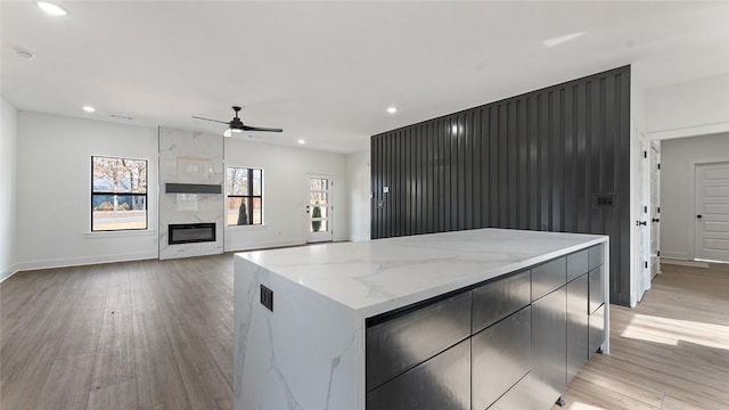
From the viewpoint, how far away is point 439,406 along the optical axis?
43.0 inches

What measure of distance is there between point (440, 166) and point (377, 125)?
5.44ft

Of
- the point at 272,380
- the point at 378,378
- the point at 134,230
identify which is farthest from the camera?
the point at 134,230

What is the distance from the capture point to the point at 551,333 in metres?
1.76

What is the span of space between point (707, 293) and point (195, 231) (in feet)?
29.7

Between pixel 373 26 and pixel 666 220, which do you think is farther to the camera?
pixel 666 220

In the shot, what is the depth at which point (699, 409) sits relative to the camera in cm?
185

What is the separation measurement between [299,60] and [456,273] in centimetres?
313

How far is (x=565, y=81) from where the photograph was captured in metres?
4.04

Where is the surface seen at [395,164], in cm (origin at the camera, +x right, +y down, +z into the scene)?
(71, -92, 693)

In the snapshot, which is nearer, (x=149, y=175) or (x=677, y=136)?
(x=677, y=136)

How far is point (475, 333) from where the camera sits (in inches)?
48.8

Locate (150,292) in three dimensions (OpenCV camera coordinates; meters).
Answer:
(-2.94, 1.20, 4.19)

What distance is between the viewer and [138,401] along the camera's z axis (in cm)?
191

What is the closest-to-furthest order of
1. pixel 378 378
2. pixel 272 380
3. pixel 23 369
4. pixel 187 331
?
pixel 378 378 < pixel 272 380 < pixel 23 369 < pixel 187 331

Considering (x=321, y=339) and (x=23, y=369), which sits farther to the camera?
(x=23, y=369)

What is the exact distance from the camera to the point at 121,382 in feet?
6.92

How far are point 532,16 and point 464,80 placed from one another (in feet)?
4.68

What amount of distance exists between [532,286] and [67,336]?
3.88 metres

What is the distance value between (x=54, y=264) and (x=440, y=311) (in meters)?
7.68

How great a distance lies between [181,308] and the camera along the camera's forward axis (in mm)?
3551

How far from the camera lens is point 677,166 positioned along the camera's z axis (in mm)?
6391

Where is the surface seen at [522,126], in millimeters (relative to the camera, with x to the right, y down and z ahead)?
(2374, -1174, 4574)
